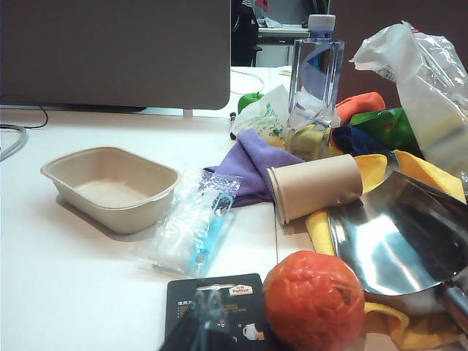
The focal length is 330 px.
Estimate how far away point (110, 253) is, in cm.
35.8
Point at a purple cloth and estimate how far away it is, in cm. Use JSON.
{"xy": [253, 164], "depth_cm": 46.8}
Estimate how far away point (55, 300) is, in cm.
30.3
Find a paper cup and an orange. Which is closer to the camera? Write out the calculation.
Paper cup: at (315, 188), depth ≈ 36.9 cm
Orange: at (314, 300), depth ≈ 22.5 cm
Depths: 22.5 < 36.9
Closer to the camera: orange
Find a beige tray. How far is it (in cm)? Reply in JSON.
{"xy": [110, 186], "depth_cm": 47.6}
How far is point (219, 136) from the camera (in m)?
0.676
